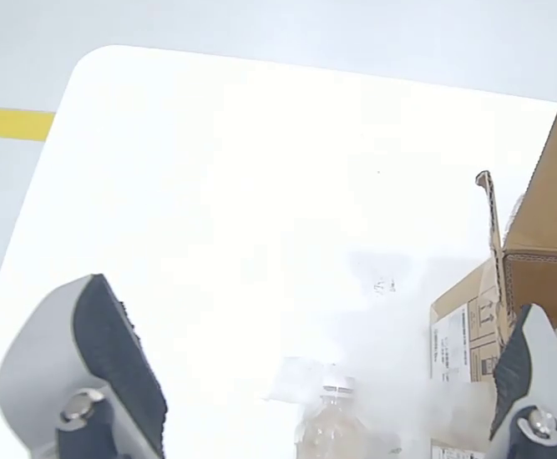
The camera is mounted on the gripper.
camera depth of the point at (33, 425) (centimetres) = 8.0
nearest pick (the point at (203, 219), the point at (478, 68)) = point at (203, 219)
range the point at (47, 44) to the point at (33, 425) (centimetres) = 163.1
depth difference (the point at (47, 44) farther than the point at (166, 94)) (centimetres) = 88.6
